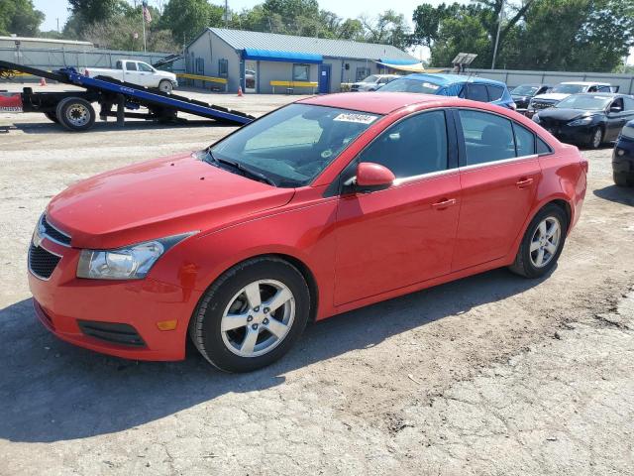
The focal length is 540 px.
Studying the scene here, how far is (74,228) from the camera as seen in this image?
3012mm

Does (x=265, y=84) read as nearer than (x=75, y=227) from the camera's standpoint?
No

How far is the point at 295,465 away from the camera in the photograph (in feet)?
8.45

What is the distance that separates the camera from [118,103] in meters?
15.2

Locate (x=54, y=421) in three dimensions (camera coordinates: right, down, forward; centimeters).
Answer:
(-138, 97, 281)

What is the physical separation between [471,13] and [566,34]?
651 inches

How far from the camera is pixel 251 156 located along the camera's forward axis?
4031mm

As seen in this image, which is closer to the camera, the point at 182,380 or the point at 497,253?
the point at 182,380

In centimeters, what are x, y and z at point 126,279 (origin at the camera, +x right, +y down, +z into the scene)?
(-101, 22, 285)

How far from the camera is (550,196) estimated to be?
4.68 meters

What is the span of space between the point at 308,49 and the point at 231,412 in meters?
44.8

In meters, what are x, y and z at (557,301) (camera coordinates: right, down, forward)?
(2.04, 0.54, 4.55)

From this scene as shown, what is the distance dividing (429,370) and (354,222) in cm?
107

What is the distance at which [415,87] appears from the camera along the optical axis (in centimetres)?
1194

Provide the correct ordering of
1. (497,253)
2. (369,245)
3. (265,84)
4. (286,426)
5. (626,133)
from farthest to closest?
1. (265,84)
2. (626,133)
3. (497,253)
4. (369,245)
5. (286,426)

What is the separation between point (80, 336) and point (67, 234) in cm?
58

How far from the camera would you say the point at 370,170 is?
134 inches

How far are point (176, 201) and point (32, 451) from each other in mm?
1493

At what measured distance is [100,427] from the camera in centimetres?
278

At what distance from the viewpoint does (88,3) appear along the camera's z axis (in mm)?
64125

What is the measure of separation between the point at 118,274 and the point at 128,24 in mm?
67931

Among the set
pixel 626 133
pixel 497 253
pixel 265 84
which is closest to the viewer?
pixel 497 253

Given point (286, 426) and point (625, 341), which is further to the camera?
point (625, 341)
